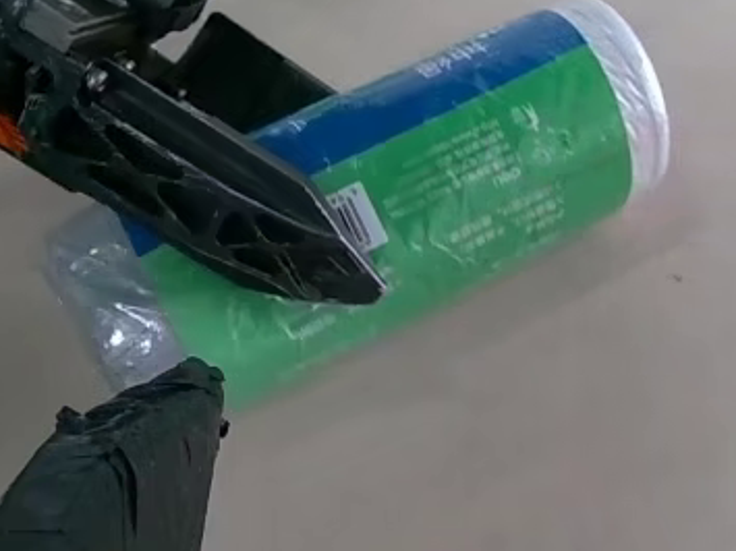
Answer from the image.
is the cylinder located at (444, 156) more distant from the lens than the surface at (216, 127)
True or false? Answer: True
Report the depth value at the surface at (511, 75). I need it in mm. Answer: 204 mm, roughly.
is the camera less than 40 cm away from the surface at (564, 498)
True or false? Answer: True
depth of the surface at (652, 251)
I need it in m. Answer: Its depth is about 0.214 m.
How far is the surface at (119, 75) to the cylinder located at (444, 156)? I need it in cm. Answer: It comes to 7.4 cm.
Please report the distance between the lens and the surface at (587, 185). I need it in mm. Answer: Close to 208 mm.
